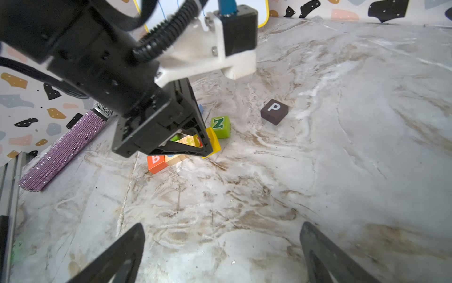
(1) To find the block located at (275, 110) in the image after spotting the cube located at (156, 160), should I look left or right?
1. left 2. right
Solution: 2. right
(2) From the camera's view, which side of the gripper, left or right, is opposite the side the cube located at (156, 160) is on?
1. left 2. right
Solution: 2. right
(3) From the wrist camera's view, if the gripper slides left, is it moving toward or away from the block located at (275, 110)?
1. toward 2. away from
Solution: 2. away from
